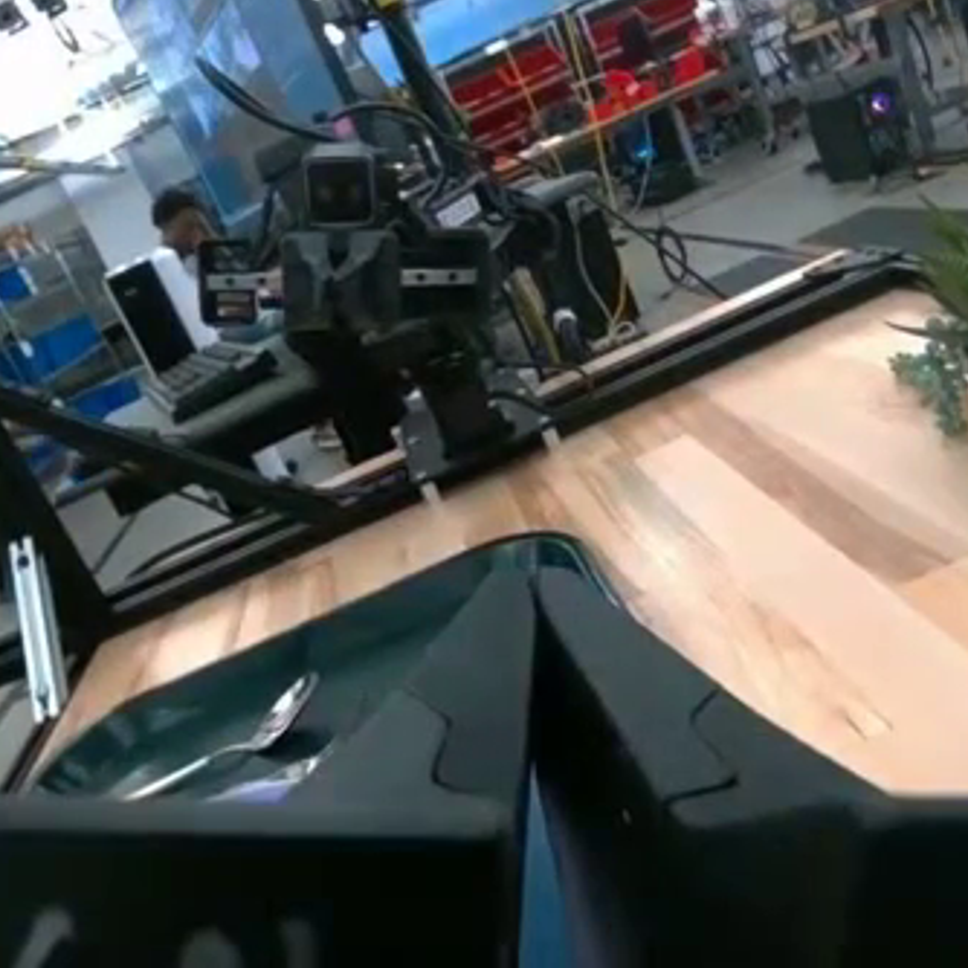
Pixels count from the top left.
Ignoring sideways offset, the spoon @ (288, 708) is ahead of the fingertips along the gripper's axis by 33 cm.
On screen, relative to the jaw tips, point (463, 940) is lower.
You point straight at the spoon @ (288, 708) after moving 9 cm left and 25 cm down.
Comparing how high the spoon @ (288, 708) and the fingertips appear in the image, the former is lower.
